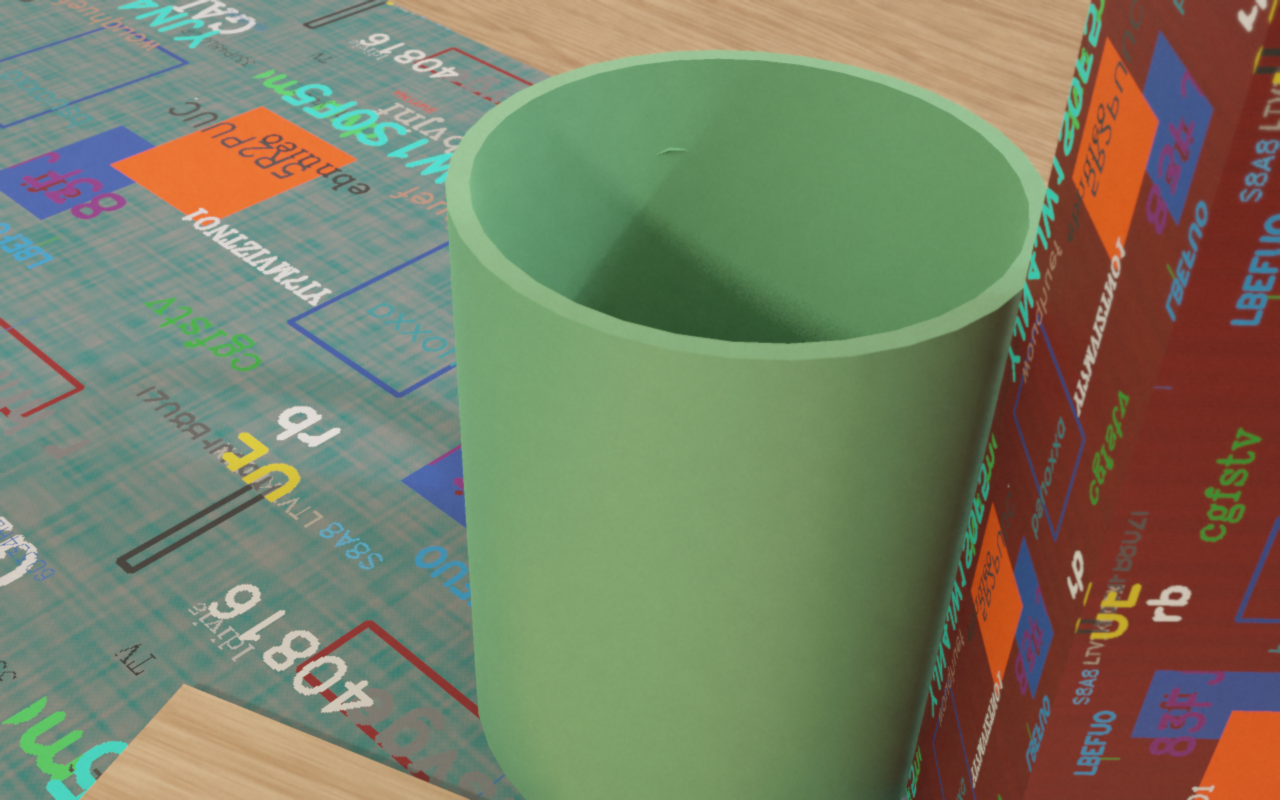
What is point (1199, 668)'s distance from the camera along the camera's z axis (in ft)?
0.49

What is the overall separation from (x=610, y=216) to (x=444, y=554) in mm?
77

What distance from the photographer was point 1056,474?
0.15 m

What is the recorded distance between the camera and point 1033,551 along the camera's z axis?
16.0 centimetres

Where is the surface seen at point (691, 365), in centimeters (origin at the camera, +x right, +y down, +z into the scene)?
(0.6, -0.4, 15.7)

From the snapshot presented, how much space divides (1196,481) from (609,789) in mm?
105

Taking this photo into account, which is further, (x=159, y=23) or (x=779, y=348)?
(x=159, y=23)

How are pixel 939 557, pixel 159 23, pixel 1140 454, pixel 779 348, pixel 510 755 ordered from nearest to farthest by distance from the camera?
pixel 1140 454, pixel 779 348, pixel 939 557, pixel 510 755, pixel 159 23

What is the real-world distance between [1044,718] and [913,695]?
0.05 meters

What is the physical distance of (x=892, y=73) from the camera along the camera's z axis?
199.3 centimetres

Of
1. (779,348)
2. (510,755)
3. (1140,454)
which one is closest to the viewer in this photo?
(1140,454)

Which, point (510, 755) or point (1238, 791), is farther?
point (510, 755)

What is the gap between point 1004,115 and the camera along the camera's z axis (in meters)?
1.90

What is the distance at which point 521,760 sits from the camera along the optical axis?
219mm

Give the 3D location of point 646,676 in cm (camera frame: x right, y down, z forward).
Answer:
(0.1, 3.6, 18.9)

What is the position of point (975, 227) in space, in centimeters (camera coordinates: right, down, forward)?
(4.7, -2.4, 20.3)

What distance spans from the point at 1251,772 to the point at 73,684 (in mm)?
181

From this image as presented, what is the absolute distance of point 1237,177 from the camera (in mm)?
113

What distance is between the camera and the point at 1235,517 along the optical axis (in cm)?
13.5

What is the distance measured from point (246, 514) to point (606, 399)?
0.432 ft

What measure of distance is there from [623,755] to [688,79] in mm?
99

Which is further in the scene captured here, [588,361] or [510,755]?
[510,755]

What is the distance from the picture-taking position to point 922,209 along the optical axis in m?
0.21
